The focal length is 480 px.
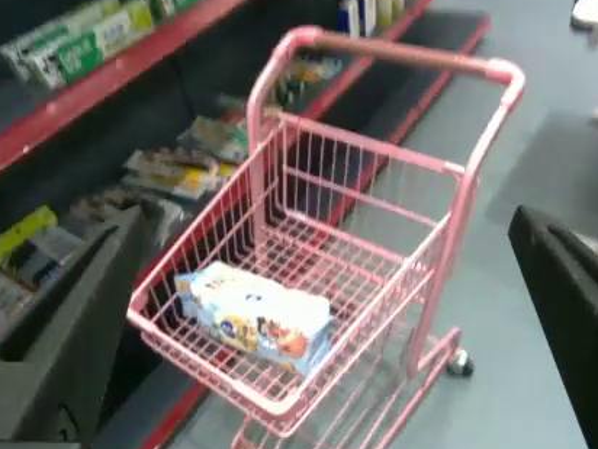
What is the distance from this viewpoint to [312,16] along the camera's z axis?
5.593 ft

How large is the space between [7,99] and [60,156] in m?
0.336

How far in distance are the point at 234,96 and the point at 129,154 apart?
1.319 feet

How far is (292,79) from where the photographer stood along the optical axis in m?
1.448

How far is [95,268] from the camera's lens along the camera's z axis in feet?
0.331

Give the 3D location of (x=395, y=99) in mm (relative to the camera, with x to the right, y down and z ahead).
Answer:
(381, -496, 1928)

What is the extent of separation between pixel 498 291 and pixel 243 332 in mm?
1022

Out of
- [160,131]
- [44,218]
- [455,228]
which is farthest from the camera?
[160,131]

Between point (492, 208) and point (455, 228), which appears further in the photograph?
point (492, 208)

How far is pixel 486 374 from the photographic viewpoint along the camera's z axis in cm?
128.7

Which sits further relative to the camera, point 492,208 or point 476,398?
point 492,208

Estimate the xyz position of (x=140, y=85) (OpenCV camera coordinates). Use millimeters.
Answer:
(-402, -350, 1198)

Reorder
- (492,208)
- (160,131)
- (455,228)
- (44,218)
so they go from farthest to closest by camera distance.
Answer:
(492,208) → (160,131) → (44,218) → (455,228)

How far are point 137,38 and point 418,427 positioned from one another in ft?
3.600

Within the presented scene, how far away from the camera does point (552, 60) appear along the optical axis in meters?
2.247

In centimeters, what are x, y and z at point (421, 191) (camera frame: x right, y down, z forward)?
(45.7, -12.3, 180.8)

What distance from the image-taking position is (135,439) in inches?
45.71

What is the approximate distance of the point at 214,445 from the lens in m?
1.248

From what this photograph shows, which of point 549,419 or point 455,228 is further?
point 549,419

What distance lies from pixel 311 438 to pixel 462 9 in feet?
7.751

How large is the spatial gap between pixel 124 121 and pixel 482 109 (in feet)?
5.069

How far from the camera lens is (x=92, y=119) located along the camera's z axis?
111.4 cm

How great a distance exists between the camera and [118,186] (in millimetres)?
1178
